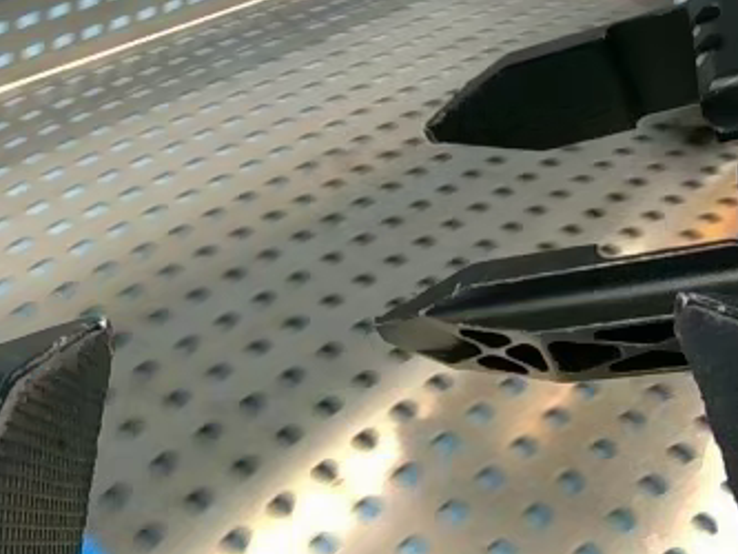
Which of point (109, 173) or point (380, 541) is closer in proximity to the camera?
point (380, 541)

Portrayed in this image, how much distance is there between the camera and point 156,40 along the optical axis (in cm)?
39.0

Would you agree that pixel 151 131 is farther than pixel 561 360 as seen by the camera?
Yes

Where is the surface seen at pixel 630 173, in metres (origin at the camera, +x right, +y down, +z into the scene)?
(0.100, -0.040, 0.337)

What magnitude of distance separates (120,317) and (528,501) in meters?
0.127

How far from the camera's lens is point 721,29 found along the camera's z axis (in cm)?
16.1

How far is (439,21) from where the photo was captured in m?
0.428

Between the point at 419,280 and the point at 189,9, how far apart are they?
0.206m

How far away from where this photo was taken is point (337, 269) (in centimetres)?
28.2

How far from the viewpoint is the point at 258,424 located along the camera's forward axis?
23.4 cm

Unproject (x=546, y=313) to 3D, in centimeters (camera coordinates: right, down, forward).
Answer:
(3.5, 0.7, 17.5)

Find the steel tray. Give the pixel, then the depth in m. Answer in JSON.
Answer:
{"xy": [267, 187], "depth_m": 0.311}

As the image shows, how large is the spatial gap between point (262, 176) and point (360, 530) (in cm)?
14.6

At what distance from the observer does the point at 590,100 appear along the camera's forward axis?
228 mm

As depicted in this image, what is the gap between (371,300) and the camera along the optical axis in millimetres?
272

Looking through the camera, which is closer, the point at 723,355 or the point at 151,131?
the point at 723,355

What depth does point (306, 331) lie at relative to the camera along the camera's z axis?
0.261 metres

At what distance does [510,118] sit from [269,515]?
0.435 ft
